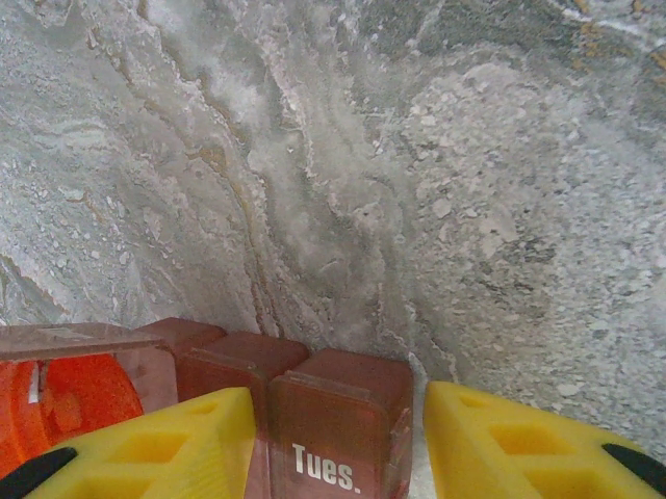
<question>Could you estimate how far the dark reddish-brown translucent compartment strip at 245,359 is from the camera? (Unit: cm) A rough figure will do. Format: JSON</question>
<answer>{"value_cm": 10}</answer>
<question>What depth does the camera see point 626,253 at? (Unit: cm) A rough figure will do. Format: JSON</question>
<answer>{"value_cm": 8}</answer>
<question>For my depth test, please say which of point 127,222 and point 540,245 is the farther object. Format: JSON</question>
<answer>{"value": "point 127,222"}</answer>
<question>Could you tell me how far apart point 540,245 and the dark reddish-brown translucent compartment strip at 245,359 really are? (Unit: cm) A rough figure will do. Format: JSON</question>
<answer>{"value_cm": 7}</answer>
